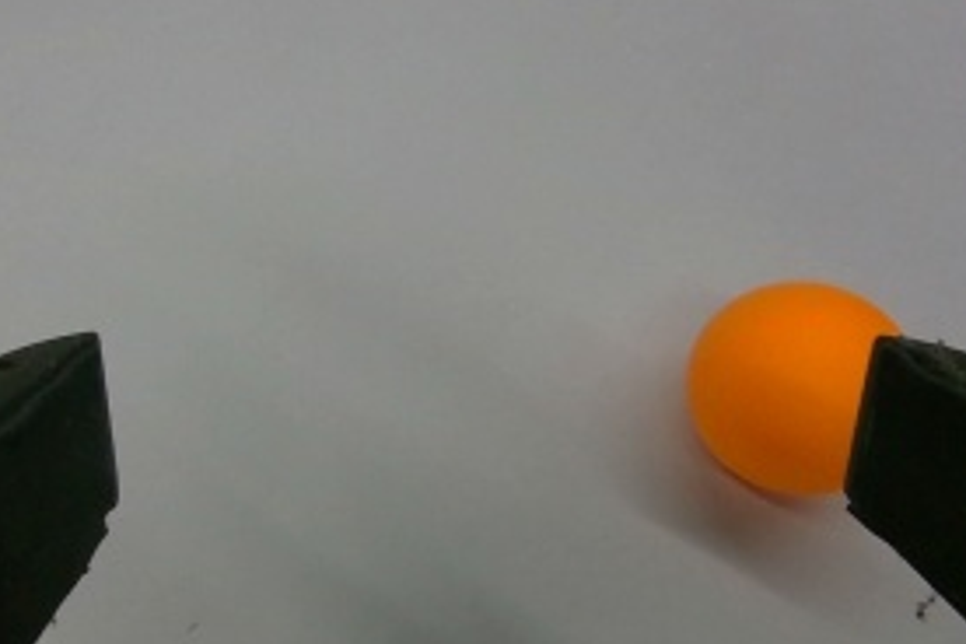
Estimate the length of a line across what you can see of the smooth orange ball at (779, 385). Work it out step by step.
True size: about 3.9 cm
Endpoints: (746, 478), (816, 284)
Size in pixels = sqrt((816 - 746)^2 + (478 - 284)^2) = 206 px
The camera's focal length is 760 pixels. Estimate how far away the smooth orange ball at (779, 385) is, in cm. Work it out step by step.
Depth = focal length * true size / size in pixels = 760 * 3.9 / 206 = 14.4 cm
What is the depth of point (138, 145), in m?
0.205
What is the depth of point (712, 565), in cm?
14.9
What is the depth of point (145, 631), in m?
0.141
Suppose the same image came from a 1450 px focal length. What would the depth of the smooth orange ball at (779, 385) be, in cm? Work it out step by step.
Depth = focal length * true size / size in pixels = 1450 * 3.9 / 206 = 27.5 cm
